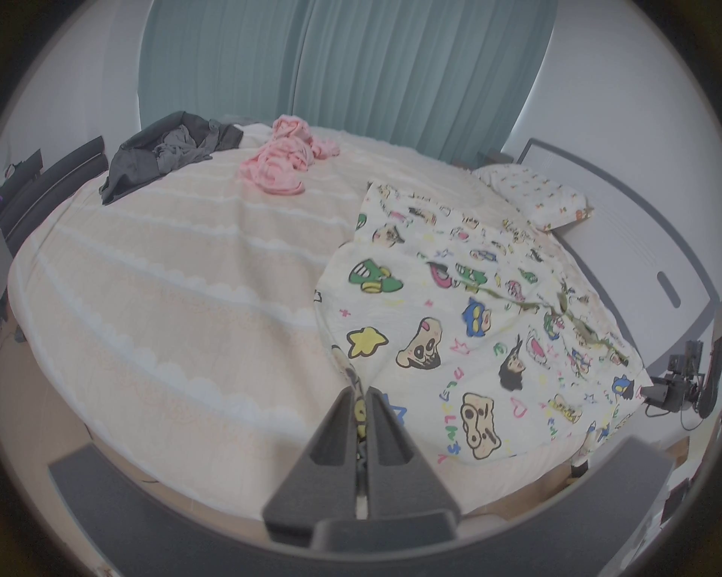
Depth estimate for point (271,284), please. 17 centimetres
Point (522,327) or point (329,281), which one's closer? point (329,281)
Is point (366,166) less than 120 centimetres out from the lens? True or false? true
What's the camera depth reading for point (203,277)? 15 centimetres
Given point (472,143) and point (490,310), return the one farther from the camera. point (472,143)
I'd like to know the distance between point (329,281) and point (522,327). 22 centimetres
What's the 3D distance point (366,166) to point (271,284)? 47 centimetres
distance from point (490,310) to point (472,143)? 179 centimetres
